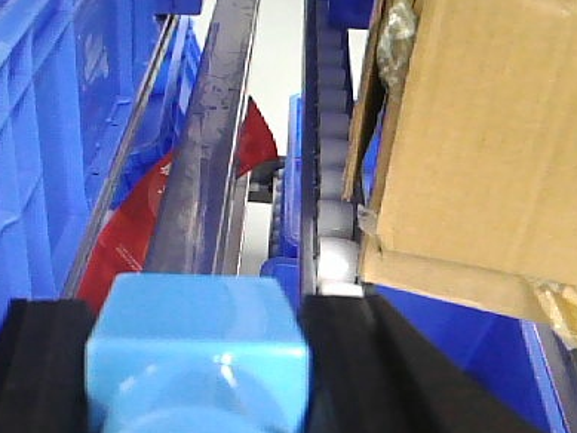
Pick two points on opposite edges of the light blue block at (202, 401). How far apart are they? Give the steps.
True size ≈ 2.8 cm
Opposite edges: (87, 398), (307, 405)
Size in the image = √((307 − 87)² + (405 − 398)²) = 220 px
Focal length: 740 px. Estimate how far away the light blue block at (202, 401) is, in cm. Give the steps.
Depth = focal length × true size ÷ size in the image = 740 × 2.8 ÷ 220 = 9.4 cm
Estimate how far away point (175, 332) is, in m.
0.10
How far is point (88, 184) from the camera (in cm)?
42.6
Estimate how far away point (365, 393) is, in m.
0.09
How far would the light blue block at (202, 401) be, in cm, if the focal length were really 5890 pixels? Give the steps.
Depth = focal length × true size ÷ size in the image = 5890 × 2.8 ÷ 220 = 75.0 cm
